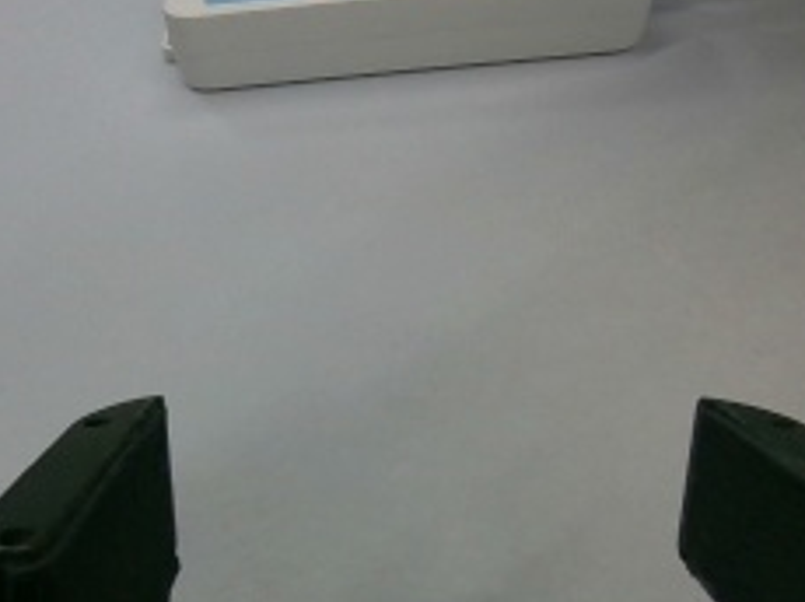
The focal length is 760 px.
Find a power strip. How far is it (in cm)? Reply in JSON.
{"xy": [414, 19], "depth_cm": 25.3}
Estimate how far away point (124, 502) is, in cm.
7.9
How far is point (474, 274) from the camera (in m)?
0.21
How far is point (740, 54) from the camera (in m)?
0.26
